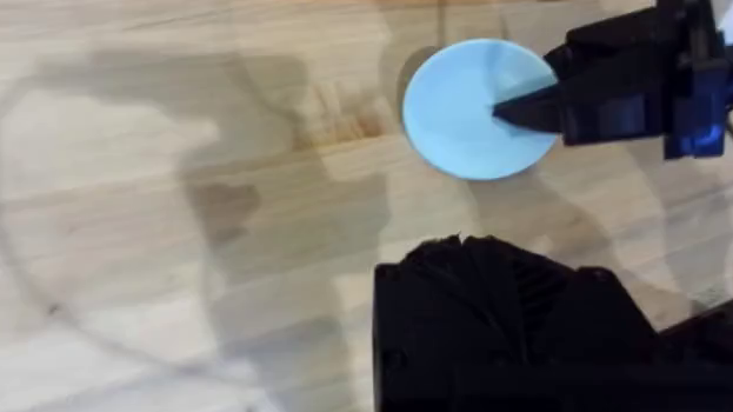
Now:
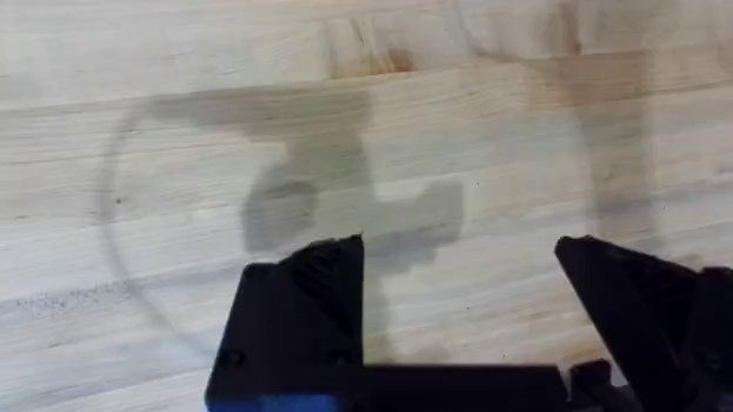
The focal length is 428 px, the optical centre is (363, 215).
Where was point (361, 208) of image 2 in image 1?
[334, 284]
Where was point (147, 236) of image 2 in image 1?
[90, 345]
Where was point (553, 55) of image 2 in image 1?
hidden
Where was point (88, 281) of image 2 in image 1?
[19, 407]
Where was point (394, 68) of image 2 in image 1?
[363, 134]
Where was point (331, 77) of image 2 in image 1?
[293, 149]
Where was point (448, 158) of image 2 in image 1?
[422, 221]
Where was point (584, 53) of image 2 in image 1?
hidden
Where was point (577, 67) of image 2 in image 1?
hidden
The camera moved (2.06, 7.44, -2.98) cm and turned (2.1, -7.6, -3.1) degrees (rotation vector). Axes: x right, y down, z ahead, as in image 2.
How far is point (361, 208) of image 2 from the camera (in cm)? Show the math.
In image 1: (334, 284)
Lens distortion: small
With the camera's turn undone = (334, 284) rotated by (-2.1, 7.6, 3.1) degrees = (387, 300)
Parallax in y = 300 − 208 = 92 px
Pixels from centre = 300 − 215 = 85 px
Depth = (focal length × move down − pixels from centre × move ahead) / parallax = (428 × 7.44 − 85 × (-2.98)) / 92 = (3184.32 − (-253.3)) / 92 = 3437.62 / 92 = 37.4 cm
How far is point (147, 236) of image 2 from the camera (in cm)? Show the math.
In image 1: (90, 345)
Lens distortion: small
With the camera's turn undone = (90, 345) rotated by (-2.1, 7.6, 3.1) degrees = (155, 340)
Parallax in y = 340 − 236 = 104 px
Pixels from centre = 340 − 215 = 125 px
Depth = (focal length × move down − pixels from centre × move ahead) / parallax = (428 × 7.44 − 125 × (-2.98)) / 104 = (3184.32 − (-372.5)) / 104 = 3556.82 / 104 = 34.2 cm
